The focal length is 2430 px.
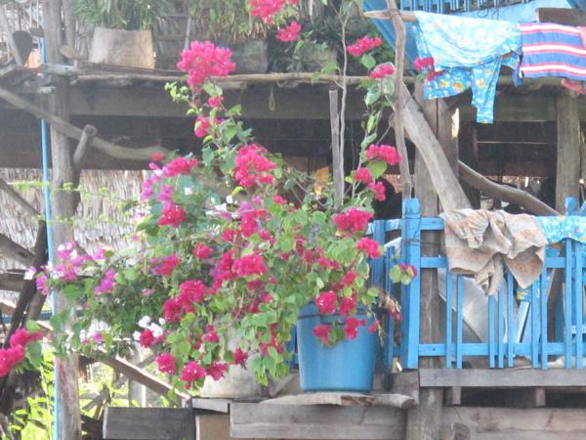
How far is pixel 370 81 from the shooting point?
40.2ft

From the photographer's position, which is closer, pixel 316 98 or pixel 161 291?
pixel 161 291

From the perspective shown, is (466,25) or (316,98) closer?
(466,25)

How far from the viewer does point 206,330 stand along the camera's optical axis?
11.1m

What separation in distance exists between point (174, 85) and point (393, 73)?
1169mm

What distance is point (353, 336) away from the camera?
440 inches

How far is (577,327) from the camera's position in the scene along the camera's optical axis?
11969 millimetres

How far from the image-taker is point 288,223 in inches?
423

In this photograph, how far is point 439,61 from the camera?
13.3m

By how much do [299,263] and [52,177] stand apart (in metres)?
7.43

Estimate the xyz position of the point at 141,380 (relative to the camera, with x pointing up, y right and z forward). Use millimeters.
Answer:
(-1304, -1233, 19719)

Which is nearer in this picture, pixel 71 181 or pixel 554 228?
pixel 554 228

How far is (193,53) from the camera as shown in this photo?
11.9 meters

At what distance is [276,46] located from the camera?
18.3 m

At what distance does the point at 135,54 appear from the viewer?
17062 millimetres

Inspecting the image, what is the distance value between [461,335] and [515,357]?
35 cm

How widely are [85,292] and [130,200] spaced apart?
0.65 metres

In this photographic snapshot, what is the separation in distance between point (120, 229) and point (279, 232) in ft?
45.1

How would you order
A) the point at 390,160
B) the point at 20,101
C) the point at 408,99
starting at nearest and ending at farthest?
1. the point at 390,160
2. the point at 408,99
3. the point at 20,101

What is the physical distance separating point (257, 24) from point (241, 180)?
6545 millimetres

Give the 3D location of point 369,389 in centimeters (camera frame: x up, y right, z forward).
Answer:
(-83, 37, 1185)

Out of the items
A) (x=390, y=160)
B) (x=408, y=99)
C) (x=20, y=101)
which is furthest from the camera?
(x=20, y=101)

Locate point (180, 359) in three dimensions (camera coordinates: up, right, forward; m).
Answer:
(-0.63, -0.51, 11.01)
